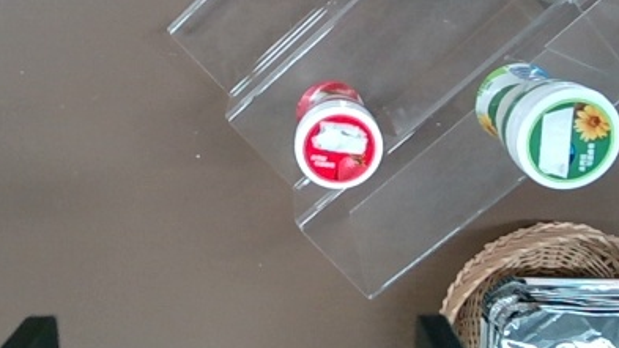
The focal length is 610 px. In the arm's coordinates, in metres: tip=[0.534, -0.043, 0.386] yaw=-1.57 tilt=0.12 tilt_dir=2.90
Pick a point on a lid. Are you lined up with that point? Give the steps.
Lid: pixel (339, 140)
Going straight down, the gripper lands at: (278, 83)
Error right in the image ≈ 0.040 m
Error up in the image ≈ -0.020 m
Image right, in the arm's axes = (cos(yaw), sin(yaw)) = (cos(-1.57), sin(-1.57)) = (0.001, -1.000)
Image up, in the arm's axes = (-sin(yaw), cos(yaw)) = (1.000, 0.001)
Move = error right × image right + error up × image up = 0.040 × (0.001, -1.000) + (-0.020) × (1.000, 0.001) = (-0.020, -0.040) m
Goal = tip + move = (0.534, -0.043) + (-0.020, -0.040) = (0.514, -0.083) m
Length of the move = √((-0.020)² + (-0.040)²) = 0.045 m
Lined up (within 0.02 m)? 0.045 ≥ 0.02, so no
